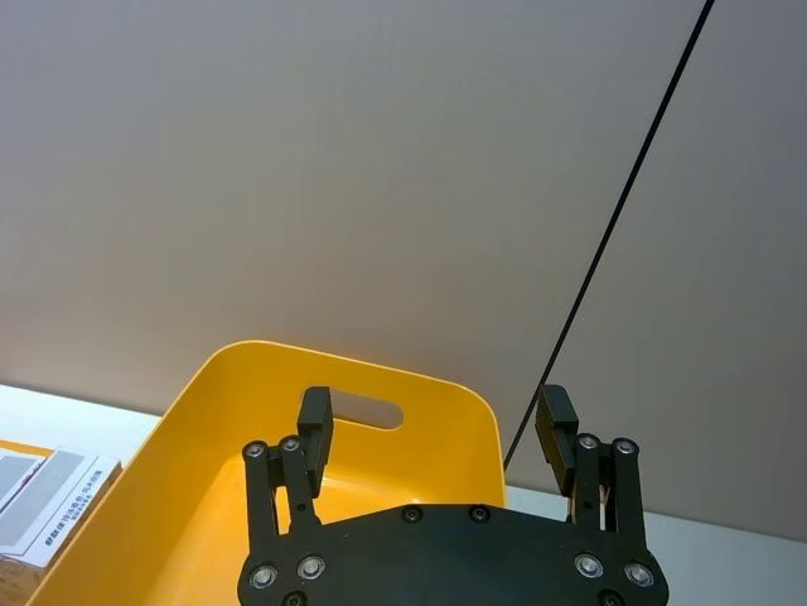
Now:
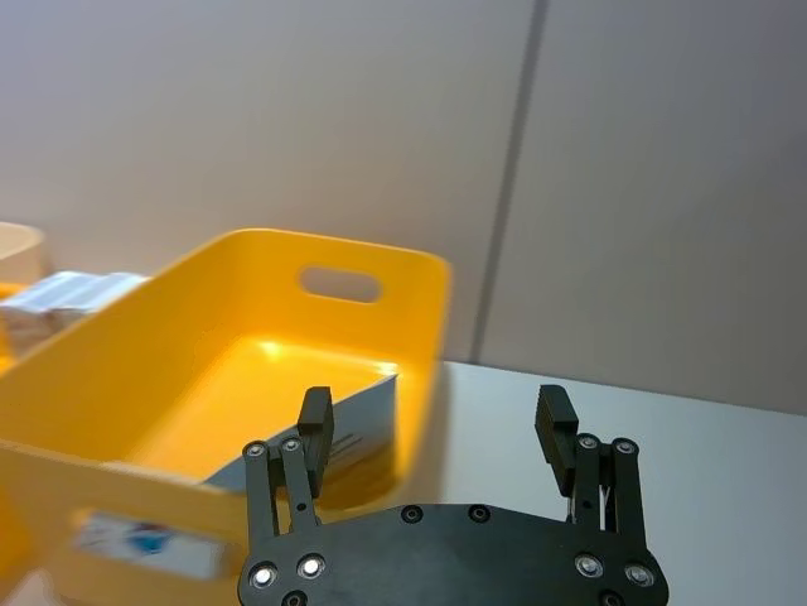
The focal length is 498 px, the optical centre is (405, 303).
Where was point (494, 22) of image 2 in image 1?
[597, 124]
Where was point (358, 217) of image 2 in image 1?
[382, 329]
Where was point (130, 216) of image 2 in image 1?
[83, 299]
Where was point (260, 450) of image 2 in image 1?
on the gripper
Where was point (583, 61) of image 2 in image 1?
[703, 185]
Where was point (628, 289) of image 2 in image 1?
[693, 426]
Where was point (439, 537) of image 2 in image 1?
on the gripper
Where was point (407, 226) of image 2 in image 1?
[443, 344]
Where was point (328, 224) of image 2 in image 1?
[343, 332]
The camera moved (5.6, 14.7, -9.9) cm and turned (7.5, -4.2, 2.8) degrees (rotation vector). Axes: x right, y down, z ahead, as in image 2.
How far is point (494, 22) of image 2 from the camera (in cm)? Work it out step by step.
Match in image 1: (597, 124)
Lens distortion: small
With the camera's turn undone = (597, 124) rotated by (-7.5, 4.2, -2.8) degrees = (624, 181)
Disparity in y = 181 - 22 = 159 px
Pixels from centre = 181 - 303 = -122 px
Depth = (focal length * move down - pixels from centre * move ahead) / disparity = (498 * 14.7 - (-122) * (-9.9)) / 159 = (7320.6 - 1207.8) / 159 = 6112.8 / 159 = 38.4 cm
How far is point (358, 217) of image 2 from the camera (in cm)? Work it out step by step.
Match in image 1: (382, 329)
Lens distortion: small
With the camera's turn undone = (382, 329) rotated by (-7.5, 4.2, -2.8) degrees = (421, 395)
Disparity in y = 395 - 217 = 178 px
Pixels from centre = 395 - 303 = 92 px
Depth = (focal length * move down - pixels from centre * move ahead) / disparity = (498 * 14.7 - 92 * (-9.9)) / 178 = (7320.6 - (-910.8)) / 178 = 8231.4 / 178 = 46.2 cm
